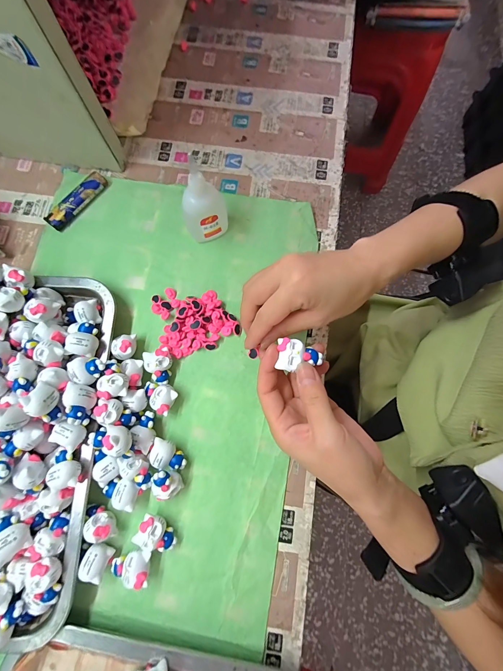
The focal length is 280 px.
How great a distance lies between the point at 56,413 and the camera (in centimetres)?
23.2

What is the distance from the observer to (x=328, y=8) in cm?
39.1

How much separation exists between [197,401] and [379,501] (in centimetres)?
17.3

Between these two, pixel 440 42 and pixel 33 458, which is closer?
pixel 33 458

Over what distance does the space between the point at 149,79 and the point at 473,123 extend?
1514 mm

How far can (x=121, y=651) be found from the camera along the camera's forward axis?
0.220 metres

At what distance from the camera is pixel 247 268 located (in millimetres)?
301

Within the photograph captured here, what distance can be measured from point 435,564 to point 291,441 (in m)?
0.141

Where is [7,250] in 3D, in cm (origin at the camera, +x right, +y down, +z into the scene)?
(-27.2, -9.5, 31.1)

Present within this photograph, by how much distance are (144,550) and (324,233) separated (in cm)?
35.3

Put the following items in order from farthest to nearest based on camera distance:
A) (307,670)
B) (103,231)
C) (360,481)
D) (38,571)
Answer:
(307,670)
(103,231)
(38,571)
(360,481)

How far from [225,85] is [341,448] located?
1.471 feet

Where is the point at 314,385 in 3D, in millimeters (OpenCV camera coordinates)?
(45, 35, 199)

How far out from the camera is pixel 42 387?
0.226 meters

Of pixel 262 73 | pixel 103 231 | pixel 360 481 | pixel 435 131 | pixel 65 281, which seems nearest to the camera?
pixel 360 481

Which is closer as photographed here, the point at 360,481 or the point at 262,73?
the point at 360,481

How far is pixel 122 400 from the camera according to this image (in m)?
0.255

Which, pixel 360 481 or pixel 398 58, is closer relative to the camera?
pixel 360 481

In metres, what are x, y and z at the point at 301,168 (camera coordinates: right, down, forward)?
(0.060, -0.201, 0.331)

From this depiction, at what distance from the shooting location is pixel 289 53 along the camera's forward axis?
1.219 ft

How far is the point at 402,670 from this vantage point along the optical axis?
0.883 m

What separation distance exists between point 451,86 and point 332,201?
5.749 ft

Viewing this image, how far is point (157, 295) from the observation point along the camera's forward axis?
0.295 metres
